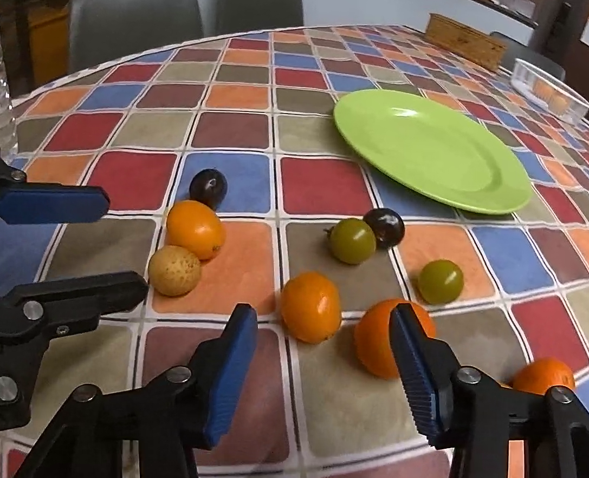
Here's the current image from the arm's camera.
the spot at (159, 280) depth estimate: 16.0 cm
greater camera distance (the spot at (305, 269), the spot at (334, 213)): The spot at (334, 213)
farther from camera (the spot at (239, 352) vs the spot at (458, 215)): The spot at (458, 215)
